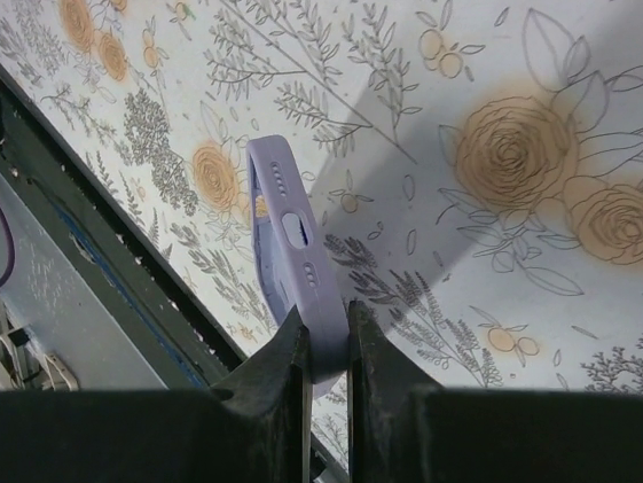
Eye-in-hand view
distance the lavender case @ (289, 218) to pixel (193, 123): 16.0 cm
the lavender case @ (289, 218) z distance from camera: 12.9 cm
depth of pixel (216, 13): 21.8 cm
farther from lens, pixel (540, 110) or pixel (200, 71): pixel (200, 71)
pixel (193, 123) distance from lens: 26.1 cm
